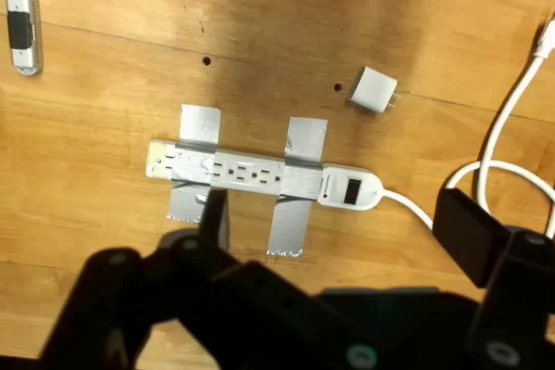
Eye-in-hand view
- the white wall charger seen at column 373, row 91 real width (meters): 0.05
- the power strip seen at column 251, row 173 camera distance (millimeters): 453
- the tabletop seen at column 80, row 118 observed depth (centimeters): 46
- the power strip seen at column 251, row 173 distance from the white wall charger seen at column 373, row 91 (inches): 7
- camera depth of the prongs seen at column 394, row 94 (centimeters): 46
